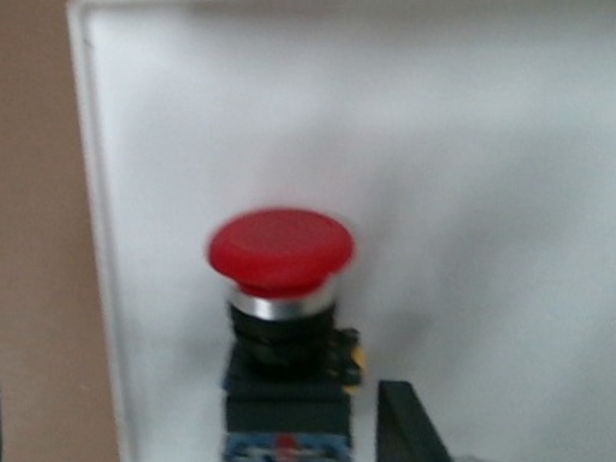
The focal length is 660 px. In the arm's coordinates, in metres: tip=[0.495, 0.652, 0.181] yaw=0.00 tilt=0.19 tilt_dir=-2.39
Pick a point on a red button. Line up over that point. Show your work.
Red button: pixel (281, 336)
Spot straight below the gripper: (226, 303)
Gap right in the picture ≈ 0.020 m
Gap up in the picture ≈ 0.005 m (measured parallel to the ground, though from here the point appears below the landing spot)
Picture right, in the arm's axes = (cos(yaw), sin(yaw)) = (cos(0.00), sin(0.00)) = (1.000, 0.000)
Picture up, in the arm's axes = (-sin(yaw), cos(yaw)) = (0.000, 1.000)
Move = gap right × picture right + gap up × picture up = 0.020 × (1.000, 0.000) + 0.005 × (0.000, 1.000) = (0.020, 0.005) m
Goal = tip + move = (0.495, 0.652) + (0.020, 0.005) = (0.515, 0.657) m
Distance to move = √(0.020² + 0.005²) = 0.021 m
Lined up before the move (within 0.02 m)? 0.021 ≥ 0.02, so no
